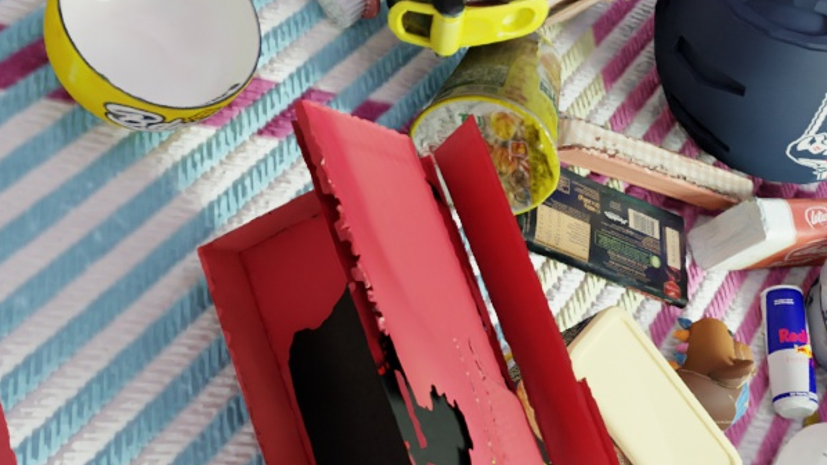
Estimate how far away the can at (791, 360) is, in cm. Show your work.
Edge pixels: (780, 284), (797, 421)
Physical span ≈ 10.2 cm
Apparent span = √((797 − 780)² + (421 − 284)²) = 138 px
Focal length ≈ 1270 px
Depth = focal length × physical span ÷ apparent span = 1270 × 10.2 ÷ 138 = 93.9 cm
